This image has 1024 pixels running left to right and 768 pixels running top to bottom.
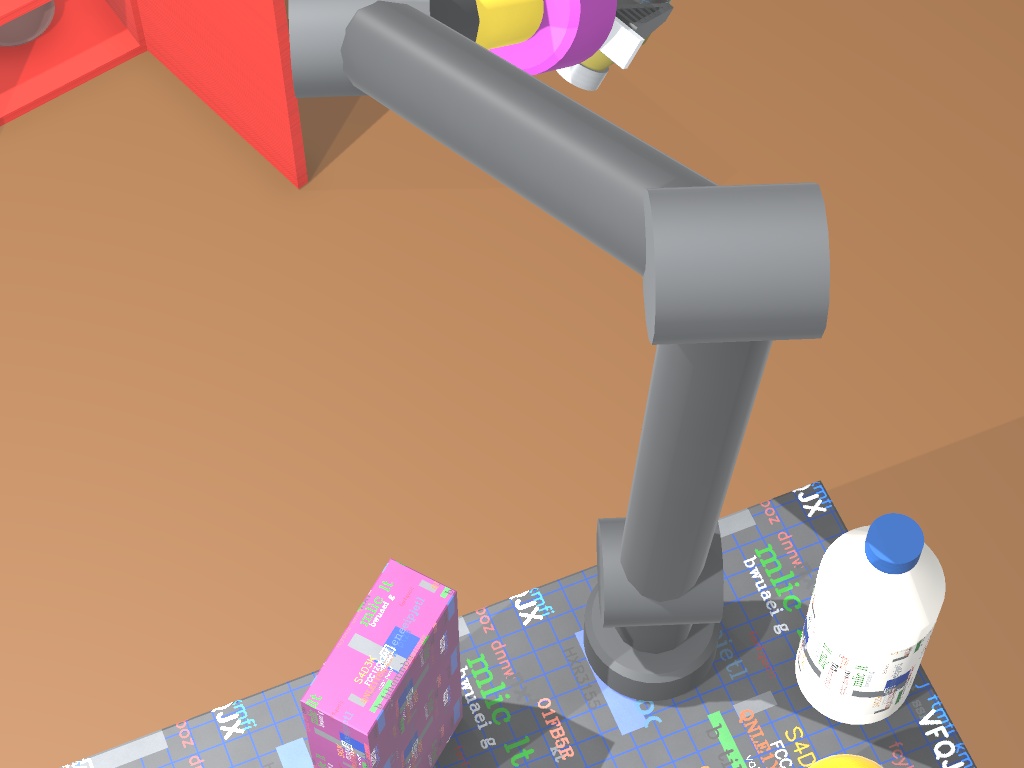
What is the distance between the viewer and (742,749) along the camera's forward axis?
1.358m

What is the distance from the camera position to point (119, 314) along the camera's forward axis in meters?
2.489

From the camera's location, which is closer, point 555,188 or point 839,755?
point 555,188

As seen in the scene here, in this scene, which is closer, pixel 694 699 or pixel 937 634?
pixel 694 699

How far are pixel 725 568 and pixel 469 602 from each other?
92.5 centimetres

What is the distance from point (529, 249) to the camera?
253.1 centimetres

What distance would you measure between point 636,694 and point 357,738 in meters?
0.232

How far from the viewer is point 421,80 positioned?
1037mm

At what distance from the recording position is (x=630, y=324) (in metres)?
2.483

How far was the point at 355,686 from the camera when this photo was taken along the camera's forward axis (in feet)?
3.903

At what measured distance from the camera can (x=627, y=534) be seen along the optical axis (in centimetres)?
122.4

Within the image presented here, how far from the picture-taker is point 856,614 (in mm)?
1258

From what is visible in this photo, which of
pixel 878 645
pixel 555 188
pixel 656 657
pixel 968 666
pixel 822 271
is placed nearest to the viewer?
pixel 822 271

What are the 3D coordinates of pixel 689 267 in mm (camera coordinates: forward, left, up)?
(874, -67, 44)

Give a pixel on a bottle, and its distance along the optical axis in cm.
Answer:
[869, 620], 125.7 cm

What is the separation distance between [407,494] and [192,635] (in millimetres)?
261

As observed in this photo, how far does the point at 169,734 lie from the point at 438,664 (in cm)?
20.3

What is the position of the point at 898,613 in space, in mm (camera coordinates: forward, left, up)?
(1253, -208, -124)
